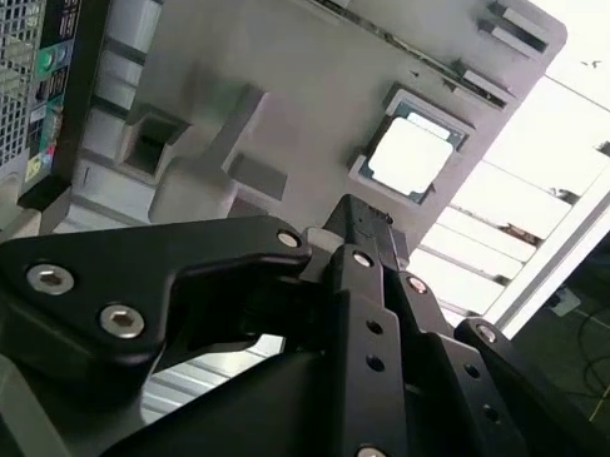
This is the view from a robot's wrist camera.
I want to know how far the spot at column 98, row 168 is from the camera. Measure in cm.
I'd say 35.8 cm.
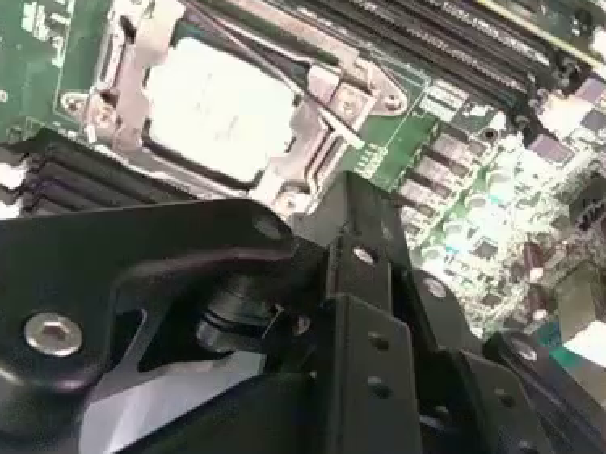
I want to know how far the spot at column 89, row 302 is from the camera. Measure in cm.
I'd say 7.9 cm.
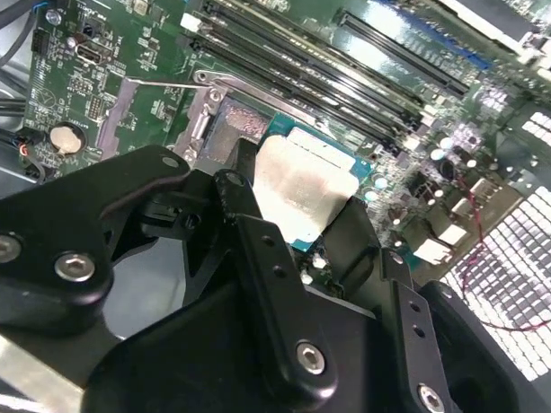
I want to know how far the spot at column 510, row 174 is from the camera. Measure in cm.
I'd say 23.3 cm.
